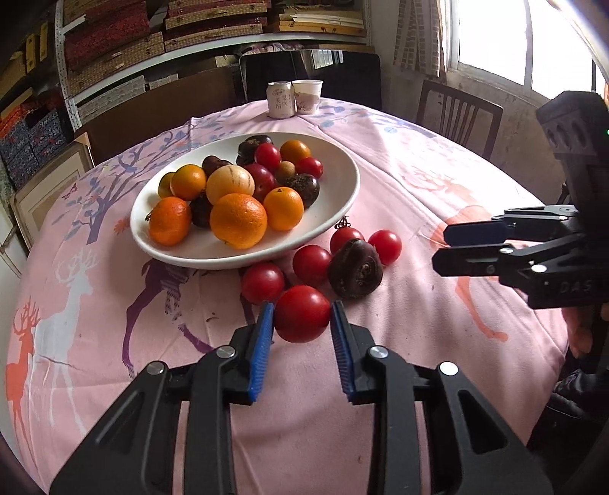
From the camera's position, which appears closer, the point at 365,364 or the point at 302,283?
the point at 365,364

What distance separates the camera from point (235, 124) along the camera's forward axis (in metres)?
0.483

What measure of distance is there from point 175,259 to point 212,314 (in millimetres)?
50

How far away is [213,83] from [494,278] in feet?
4.321

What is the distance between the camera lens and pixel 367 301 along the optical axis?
0.545ft

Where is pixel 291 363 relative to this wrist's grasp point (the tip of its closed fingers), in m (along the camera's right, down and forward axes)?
(-0.006, 0.037, 0.008)

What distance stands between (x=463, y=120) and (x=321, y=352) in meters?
0.989

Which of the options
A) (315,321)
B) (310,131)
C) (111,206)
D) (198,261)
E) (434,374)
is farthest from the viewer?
(310,131)

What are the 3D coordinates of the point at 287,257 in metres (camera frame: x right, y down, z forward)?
(-0.012, 0.006, 0.197)

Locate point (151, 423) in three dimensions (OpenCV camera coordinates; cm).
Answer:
(-4.1, 4.8, 4.1)

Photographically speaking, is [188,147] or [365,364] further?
[188,147]

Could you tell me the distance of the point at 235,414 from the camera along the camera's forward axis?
0.375 ft

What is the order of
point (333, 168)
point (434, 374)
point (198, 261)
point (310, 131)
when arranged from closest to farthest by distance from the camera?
1. point (434, 374)
2. point (198, 261)
3. point (333, 168)
4. point (310, 131)

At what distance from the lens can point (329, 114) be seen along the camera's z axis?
0.483 meters

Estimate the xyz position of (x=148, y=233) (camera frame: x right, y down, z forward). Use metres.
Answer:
(-0.149, -0.017, 0.193)

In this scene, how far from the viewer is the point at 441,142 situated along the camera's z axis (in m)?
0.362

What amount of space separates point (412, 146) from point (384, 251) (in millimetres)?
287

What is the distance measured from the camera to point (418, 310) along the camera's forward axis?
0.512ft

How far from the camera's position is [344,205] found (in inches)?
7.47

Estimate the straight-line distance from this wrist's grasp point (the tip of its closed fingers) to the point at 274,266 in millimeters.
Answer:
46

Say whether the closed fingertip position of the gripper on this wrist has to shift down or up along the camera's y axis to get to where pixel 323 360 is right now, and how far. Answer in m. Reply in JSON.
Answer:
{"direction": "down", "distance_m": 0.036}

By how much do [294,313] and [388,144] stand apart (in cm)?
35.5

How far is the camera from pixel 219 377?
2.54 inches

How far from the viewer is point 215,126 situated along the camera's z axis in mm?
485

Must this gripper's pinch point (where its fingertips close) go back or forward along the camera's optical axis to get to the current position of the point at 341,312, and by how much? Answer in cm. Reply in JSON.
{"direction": "back", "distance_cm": 2.4}

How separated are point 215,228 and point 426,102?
3.239 feet
